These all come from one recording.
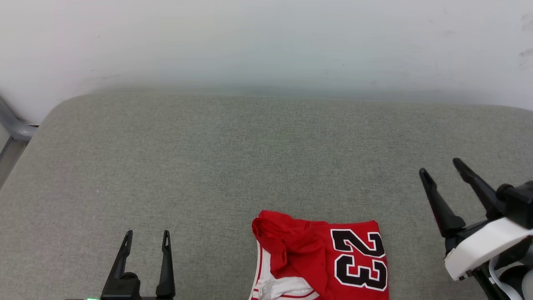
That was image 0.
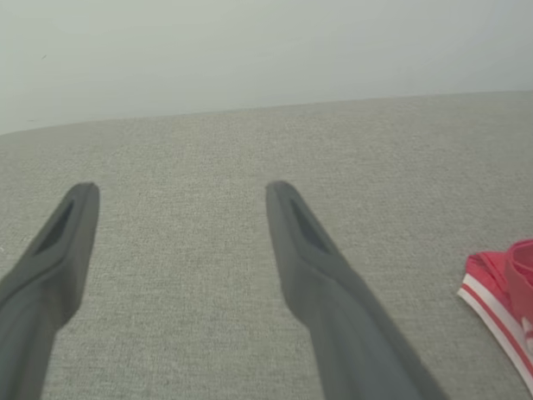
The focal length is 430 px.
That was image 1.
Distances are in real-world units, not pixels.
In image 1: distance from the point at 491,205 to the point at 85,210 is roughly 0.296 m
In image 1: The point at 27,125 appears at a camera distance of 0.699 m.
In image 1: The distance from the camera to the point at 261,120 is 0.458 m.
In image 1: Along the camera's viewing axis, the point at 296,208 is 0.097 m out.
